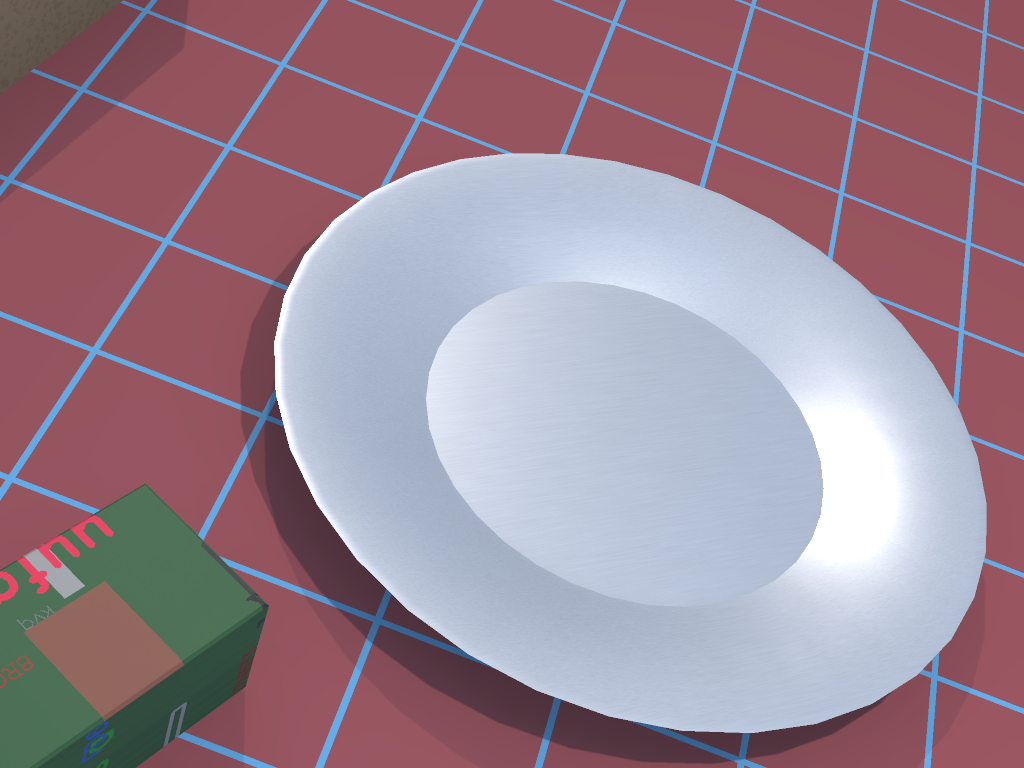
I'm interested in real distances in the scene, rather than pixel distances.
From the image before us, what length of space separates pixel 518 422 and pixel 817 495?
9.5 centimetres

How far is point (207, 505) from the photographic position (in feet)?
1.43

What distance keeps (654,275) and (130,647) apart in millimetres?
243

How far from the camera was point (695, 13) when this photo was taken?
66.6 cm

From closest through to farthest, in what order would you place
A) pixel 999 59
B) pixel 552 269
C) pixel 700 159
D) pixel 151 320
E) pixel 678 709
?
pixel 678 709, pixel 151 320, pixel 552 269, pixel 700 159, pixel 999 59

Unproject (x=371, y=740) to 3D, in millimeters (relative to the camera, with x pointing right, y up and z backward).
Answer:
(-35, -89, -402)

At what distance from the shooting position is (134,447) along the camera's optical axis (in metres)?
0.44

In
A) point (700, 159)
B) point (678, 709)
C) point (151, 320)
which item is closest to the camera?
point (678, 709)

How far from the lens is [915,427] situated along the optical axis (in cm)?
51.2

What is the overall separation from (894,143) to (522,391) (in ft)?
0.77

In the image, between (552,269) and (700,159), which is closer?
(552,269)

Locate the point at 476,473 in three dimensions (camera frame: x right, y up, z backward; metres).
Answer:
(-0.010, -0.026, -0.464)

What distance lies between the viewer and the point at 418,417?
18.51 inches

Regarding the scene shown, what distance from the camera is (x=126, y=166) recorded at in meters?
0.51

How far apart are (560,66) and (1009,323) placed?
0.19m

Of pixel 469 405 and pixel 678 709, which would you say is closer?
pixel 678 709

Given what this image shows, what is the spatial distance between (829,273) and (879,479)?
0.08m

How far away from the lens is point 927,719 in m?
0.45

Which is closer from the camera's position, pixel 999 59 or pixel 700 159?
pixel 700 159

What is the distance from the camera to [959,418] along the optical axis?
20.30 inches

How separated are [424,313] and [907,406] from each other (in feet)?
0.52

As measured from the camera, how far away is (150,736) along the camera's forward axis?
37.3cm

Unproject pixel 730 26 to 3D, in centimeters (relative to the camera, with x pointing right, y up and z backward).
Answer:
(9.0, 14.7, -66.6)
